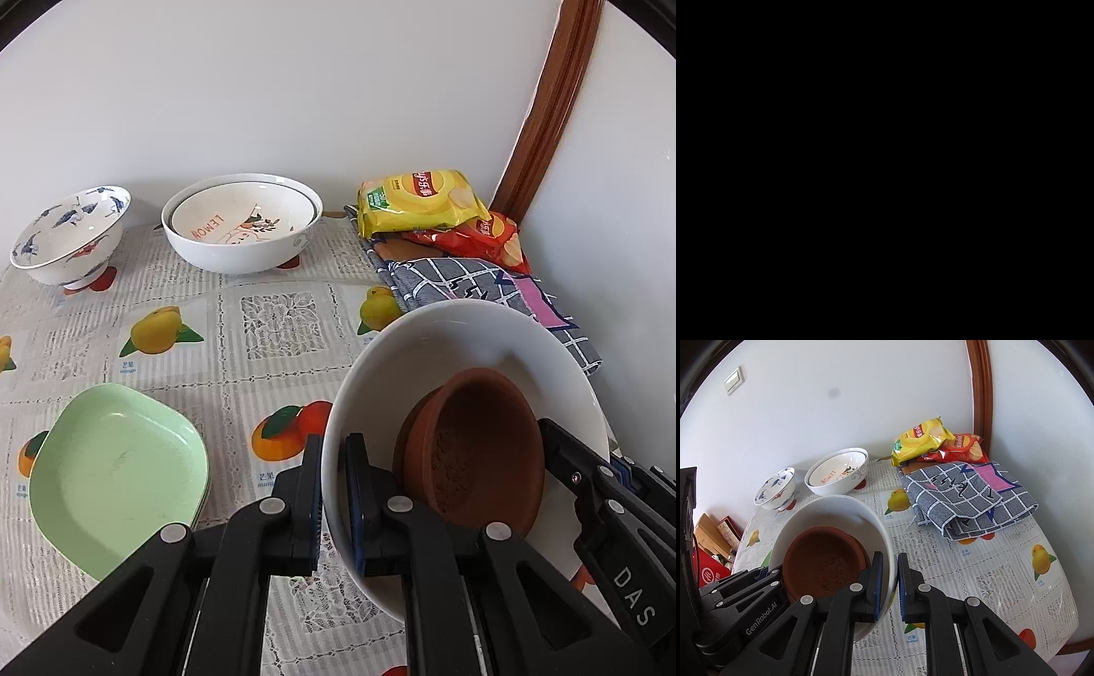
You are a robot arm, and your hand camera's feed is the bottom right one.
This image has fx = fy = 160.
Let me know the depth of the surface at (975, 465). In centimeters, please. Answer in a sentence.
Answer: The surface at (975, 465) lies at roughly 34.4 cm from the camera.
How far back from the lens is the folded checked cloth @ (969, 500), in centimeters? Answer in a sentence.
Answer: The camera sees the folded checked cloth @ (969, 500) at a depth of 29.0 cm.
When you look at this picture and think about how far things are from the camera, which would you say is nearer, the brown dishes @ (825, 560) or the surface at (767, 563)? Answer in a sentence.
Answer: The nearer to the camera, of the brown dishes @ (825, 560) and the surface at (767, 563), is the brown dishes @ (825, 560).
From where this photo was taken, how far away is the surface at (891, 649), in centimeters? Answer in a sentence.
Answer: In this image, the depth of the surface at (891, 649) is roughly 17.5 cm.
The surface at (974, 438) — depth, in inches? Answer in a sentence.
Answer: The range from the camera to the surface at (974, 438) is 14.0 in.
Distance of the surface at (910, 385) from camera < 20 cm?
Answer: No
